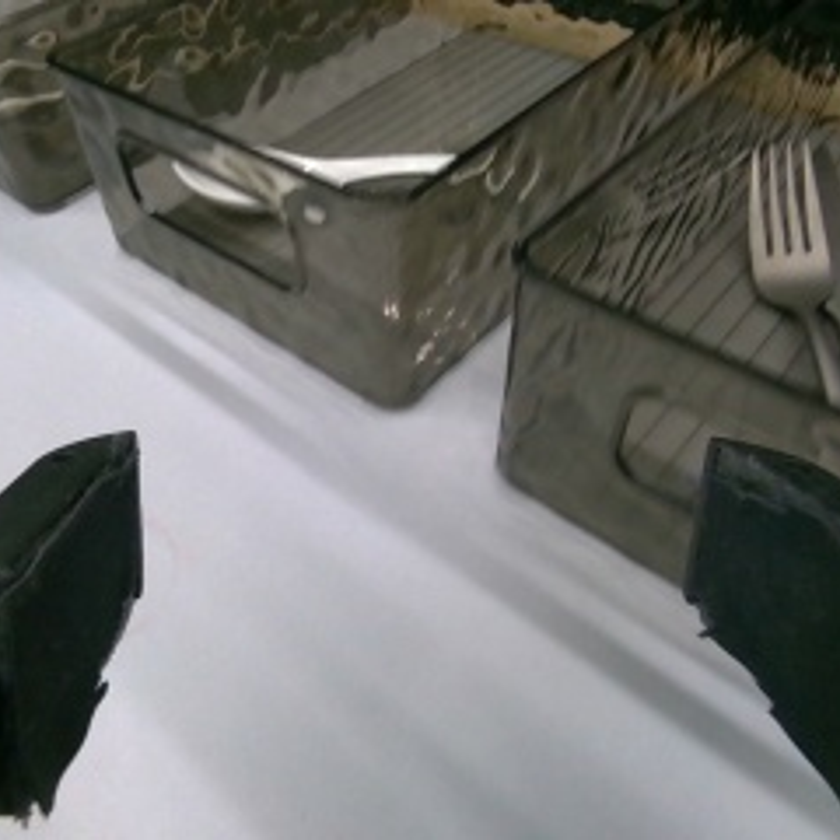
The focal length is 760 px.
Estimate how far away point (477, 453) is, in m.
0.224
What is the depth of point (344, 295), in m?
0.212
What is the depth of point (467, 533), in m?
0.207
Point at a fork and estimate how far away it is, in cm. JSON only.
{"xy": [785, 218], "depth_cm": 26.7}
